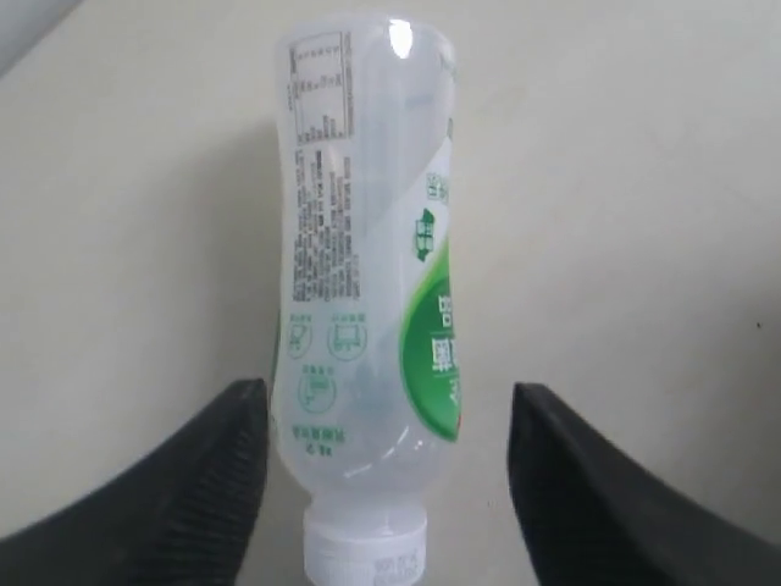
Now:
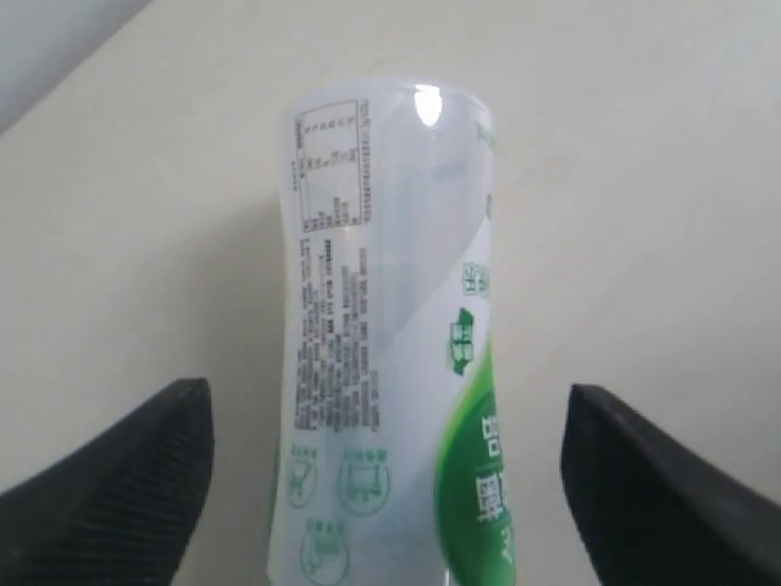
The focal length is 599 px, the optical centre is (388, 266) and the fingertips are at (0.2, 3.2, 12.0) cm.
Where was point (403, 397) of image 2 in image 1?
[378, 275]
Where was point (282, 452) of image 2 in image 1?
[282, 319]
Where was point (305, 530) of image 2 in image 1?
[302, 373]
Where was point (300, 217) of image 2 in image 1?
[295, 133]
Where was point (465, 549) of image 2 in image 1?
[422, 390]
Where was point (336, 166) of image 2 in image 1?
[324, 89]
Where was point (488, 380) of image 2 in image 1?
[445, 268]
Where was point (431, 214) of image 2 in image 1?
[402, 131]
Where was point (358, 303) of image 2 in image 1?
[343, 201]
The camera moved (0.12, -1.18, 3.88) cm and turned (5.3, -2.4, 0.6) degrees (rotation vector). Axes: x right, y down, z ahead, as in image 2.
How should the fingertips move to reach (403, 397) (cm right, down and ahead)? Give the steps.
In image 1: (378, 275)
Lens distortion: small
Without the rotation = (378, 275) rotated by (-5.3, 2.4, -0.6) degrees = (404, 331)
Disparity in y = 331 − 397 = -66 px
Pixels from centre = 331 − 266 = 65 px
Depth = (focal length × move down − pixels from centre × move ahead) / disparity = (599 × (-1.18) − 65 × 3.88) / (-66) = (-706.82 − 252.2) / (-66) = -959.02 / (-66) = 14.5 cm
Right of the camera = (x − centre x) × depth / focal length = (403 − 388) × 14.5 / 599 = 0.4 cm
Down from the camera = (y − centre y) × depth / focal length = (397 − 266) × 14.5 / 599 = 3.2 cm
Offset = (right, down, depth) − fingertips = (0.4, 3.2, 14.5) − (0.2, 3.2, 12.0) = (0.2, 0.0, 2.5) cm
Would the fingertips close on that exact spot? no
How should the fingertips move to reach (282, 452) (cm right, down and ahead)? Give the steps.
In image 1: (282, 319)
Lens distortion: small
Without the rotation = (282, 319) rotated by (-5.3, 2.4, -0.6) degrees = (307, 376)
Disparity in y = 376 − 452 = -76 px
Pixels from centre = 376 − 266 = 110 px
Depth = (focal length × move down − pixels from centre × move ahead) / disparity = (599 × (-1.18) − 110 × 3.88) / (-76) = (-706.82 − 426.8) / (-76) = -1133.62 / (-76) = 14.9 cm
Right of the camera = (x − centre x) × depth / focal length = (282 − 388) × 14.9 / 599 = -2.6 cm
Down from the camera = (y − centre y) × depth / focal length = (452 − 266) × 14.9 / 599 = 4.6 cm
Offset = (right, down, depth) − fingertips = (-2.6, 4.6, 14.9) − (0.2, 3.2, 12.0) = (-2.8, 1.4, 2.9) cm
Would the fingertips close on that exact spot? no
